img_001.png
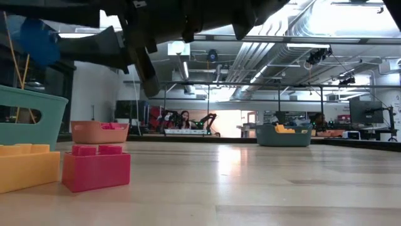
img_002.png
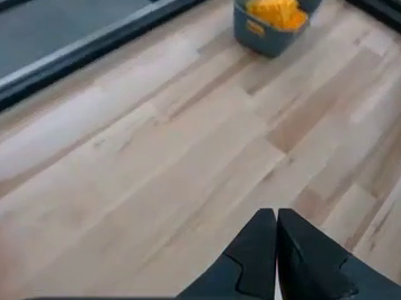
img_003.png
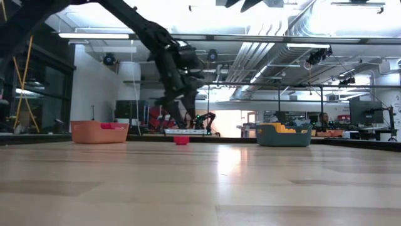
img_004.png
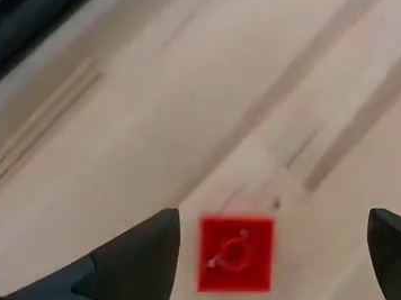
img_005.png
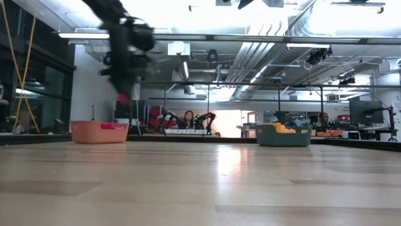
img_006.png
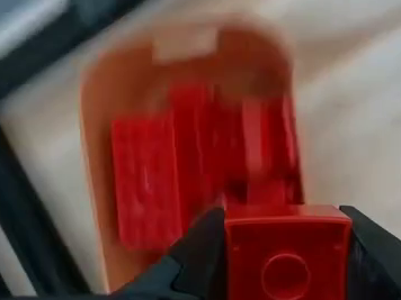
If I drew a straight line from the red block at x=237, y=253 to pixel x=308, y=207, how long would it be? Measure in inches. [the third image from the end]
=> 1.6 in
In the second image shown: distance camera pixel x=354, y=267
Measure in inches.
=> 2.6 in
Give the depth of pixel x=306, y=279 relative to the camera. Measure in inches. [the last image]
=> 3.2 in
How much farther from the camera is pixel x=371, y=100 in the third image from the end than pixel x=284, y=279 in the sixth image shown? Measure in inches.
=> 3.9 in
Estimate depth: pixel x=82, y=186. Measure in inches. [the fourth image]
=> 6.7 in
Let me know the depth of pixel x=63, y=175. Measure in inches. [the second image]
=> 16.4 in
